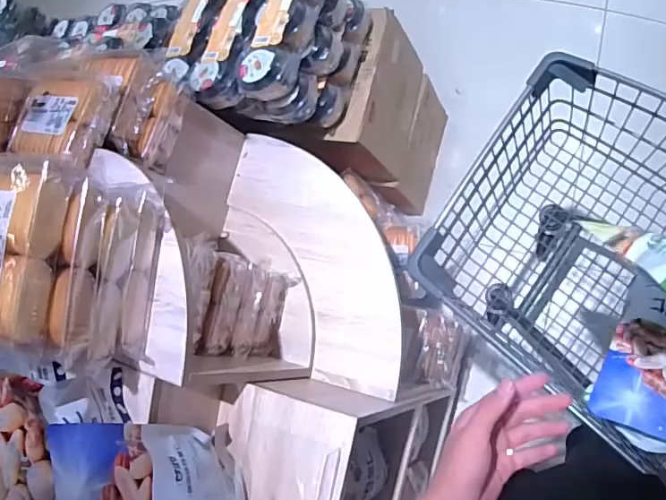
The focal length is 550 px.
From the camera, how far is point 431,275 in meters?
0.652

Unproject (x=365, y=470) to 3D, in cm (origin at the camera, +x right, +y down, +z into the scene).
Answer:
(4.7, 35.4, 84.0)

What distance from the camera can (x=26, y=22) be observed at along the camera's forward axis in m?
1.088

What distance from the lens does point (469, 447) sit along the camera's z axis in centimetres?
39.5

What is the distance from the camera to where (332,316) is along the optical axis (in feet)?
2.876

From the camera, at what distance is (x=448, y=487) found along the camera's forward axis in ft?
1.283

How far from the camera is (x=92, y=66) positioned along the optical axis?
2.391 ft

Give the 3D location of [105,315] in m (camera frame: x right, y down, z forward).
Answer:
(-0.237, 0.058, 0.535)

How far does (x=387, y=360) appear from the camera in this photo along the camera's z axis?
2.729ft

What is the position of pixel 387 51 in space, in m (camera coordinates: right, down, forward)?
(0.093, -0.387, 1.018)

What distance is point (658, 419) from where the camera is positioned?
0.605 meters

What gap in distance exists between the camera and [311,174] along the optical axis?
3.039 feet

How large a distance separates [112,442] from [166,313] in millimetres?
158

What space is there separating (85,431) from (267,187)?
1.894 feet
